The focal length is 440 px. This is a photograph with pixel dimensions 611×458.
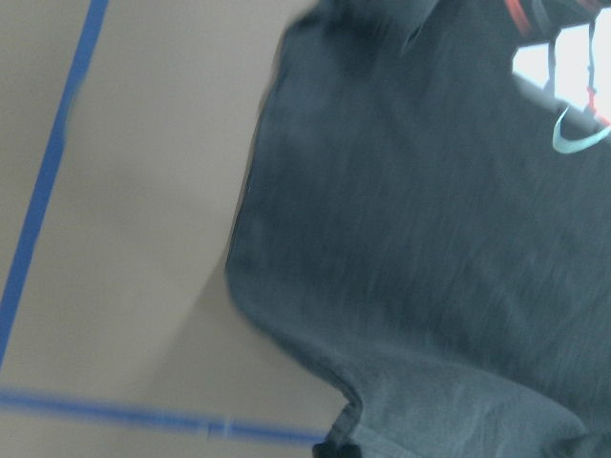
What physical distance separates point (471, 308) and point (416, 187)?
0.354ft

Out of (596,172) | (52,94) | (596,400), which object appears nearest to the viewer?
(52,94)

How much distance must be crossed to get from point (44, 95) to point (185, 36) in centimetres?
9.5

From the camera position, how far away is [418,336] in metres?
0.343

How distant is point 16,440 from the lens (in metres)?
0.287

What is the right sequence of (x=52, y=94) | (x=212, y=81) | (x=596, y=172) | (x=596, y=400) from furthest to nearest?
1. (x=596, y=172)
2. (x=596, y=400)
3. (x=212, y=81)
4. (x=52, y=94)

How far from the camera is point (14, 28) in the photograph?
26.3cm

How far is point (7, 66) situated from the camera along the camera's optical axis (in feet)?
0.862

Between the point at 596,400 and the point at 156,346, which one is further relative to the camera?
the point at 596,400

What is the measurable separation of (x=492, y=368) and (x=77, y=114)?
359mm

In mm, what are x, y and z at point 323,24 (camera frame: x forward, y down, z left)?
(328, -153, -13)

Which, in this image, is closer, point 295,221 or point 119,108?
point 119,108

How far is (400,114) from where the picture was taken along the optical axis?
0.353 meters

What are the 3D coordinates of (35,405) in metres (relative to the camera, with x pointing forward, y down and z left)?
(0.289, 0.114, 0.177)

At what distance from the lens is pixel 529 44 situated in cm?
38.7

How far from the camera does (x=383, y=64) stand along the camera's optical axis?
0.350 meters

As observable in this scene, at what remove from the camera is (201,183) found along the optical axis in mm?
306

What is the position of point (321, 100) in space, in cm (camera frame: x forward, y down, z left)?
(33.6, -9.9, -1.2)

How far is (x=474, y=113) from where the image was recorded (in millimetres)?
376

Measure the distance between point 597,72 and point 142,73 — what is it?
39.9 centimetres

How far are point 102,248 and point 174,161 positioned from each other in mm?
74

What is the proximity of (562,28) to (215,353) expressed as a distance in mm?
408

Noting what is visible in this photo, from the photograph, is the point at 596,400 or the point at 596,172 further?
the point at 596,172
